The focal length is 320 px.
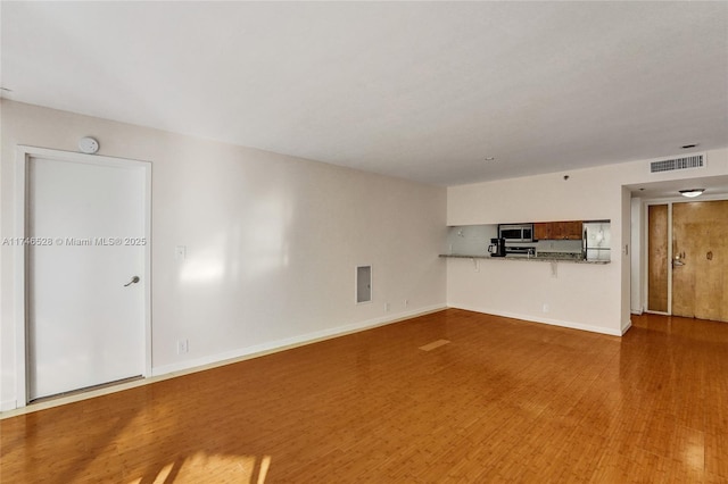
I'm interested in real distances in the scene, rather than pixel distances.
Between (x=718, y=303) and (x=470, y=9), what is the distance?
24.4 feet

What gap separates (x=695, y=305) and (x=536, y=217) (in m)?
3.47

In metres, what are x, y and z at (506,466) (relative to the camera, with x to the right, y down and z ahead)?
(0.90, 1.41, 2.04)

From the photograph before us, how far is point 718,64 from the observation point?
6.97 ft

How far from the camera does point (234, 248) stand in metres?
3.95

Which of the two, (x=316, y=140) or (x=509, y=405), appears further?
(x=316, y=140)

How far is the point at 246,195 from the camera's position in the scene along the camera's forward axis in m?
4.04

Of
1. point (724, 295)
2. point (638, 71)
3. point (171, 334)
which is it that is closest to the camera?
point (638, 71)

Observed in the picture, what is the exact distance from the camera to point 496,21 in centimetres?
172

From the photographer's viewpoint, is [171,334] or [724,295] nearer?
[171,334]

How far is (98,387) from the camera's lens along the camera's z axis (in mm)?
3113

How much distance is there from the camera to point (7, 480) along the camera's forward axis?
6.27 feet

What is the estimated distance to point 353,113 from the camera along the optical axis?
2.97m

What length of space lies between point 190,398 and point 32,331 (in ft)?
4.85

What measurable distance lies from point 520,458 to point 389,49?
274cm

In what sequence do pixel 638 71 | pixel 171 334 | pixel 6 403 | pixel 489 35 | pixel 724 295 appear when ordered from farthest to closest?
pixel 724 295
pixel 171 334
pixel 6 403
pixel 638 71
pixel 489 35

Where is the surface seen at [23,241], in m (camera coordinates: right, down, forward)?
(-2.91, 0.00, 2.77)

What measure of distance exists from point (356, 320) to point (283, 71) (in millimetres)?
3926

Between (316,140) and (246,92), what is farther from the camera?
(316,140)

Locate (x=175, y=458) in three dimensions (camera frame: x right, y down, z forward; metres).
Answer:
(-1.23, 1.42, 2.13)

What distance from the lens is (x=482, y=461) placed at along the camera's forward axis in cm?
209

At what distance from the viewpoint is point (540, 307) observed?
571 centimetres

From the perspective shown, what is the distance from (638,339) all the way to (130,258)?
6.68m
